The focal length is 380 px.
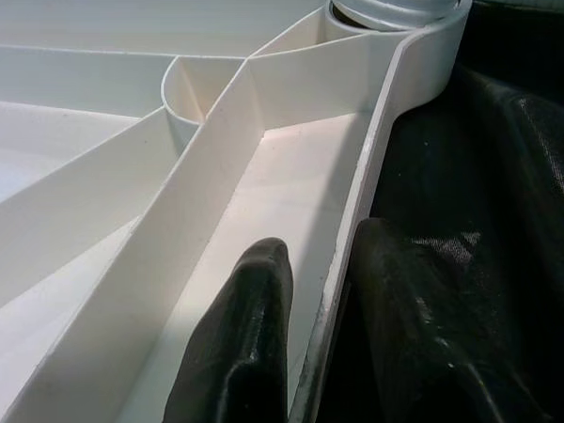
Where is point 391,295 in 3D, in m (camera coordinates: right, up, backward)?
(0.019, -0.015, -0.068)

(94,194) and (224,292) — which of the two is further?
(94,194)

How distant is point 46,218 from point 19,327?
0.129 feet

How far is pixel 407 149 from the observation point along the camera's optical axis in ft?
0.49

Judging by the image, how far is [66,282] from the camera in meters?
0.15

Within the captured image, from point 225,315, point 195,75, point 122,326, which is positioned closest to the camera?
point 225,315

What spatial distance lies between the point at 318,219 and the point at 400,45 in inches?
2.70

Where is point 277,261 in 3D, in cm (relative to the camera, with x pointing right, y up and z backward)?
(-0.1, -1.1, -8.1)

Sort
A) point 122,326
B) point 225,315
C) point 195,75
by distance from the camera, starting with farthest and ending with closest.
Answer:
point 195,75, point 122,326, point 225,315

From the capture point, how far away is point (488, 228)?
0.401 feet

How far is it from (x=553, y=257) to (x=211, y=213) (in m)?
0.11

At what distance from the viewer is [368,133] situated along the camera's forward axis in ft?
0.41

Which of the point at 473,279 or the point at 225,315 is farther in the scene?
the point at 473,279

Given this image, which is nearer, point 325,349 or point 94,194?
point 325,349

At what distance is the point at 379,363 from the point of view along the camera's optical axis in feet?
0.23

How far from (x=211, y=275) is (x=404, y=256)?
0.262 feet

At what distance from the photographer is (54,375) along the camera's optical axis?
0.09 m

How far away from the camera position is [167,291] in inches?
5.04

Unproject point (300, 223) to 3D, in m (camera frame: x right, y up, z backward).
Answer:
(0.007, -0.004, -0.143)

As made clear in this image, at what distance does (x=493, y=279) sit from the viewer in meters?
0.11

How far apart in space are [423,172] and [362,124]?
3.7cm

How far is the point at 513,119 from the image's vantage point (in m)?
0.14

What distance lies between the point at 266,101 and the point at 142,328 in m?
0.11
